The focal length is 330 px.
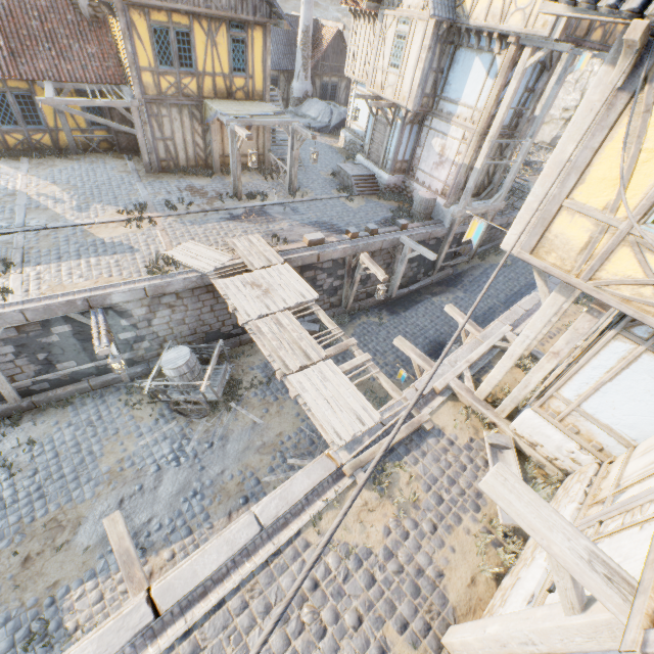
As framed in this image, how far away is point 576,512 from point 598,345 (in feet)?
9.51

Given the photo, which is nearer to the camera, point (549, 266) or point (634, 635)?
point (634, 635)

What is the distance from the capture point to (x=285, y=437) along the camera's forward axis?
10.4 meters

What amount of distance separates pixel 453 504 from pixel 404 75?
1668 cm

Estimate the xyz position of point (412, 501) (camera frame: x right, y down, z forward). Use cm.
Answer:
(166, 338, 635)

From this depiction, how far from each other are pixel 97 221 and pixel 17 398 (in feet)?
20.8

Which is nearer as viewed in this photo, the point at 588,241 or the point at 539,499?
the point at 539,499

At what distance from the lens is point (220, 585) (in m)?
5.05

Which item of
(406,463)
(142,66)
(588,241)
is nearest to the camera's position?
(588,241)

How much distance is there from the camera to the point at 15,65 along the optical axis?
13.2 meters

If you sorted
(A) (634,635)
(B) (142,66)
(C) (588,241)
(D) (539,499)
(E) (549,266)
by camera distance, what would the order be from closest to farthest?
1. (A) (634,635)
2. (D) (539,499)
3. (C) (588,241)
4. (E) (549,266)
5. (B) (142,66)

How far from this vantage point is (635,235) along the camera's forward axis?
4406mm

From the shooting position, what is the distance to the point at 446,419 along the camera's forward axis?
25.7 ft

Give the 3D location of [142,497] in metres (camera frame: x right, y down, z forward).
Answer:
(-4.89, 4.51, 8.67)

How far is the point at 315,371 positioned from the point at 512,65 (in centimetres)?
1313

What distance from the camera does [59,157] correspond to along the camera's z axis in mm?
15328

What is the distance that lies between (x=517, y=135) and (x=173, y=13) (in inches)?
584

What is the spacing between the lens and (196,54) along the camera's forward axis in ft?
44.4

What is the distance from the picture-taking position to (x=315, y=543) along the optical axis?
5637 millimetres

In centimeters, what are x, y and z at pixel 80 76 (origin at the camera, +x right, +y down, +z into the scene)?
(-1070, -1088, 1418)

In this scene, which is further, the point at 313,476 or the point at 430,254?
the point at 430,254

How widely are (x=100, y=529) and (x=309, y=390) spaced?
6256mm

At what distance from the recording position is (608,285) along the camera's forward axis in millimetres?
4848
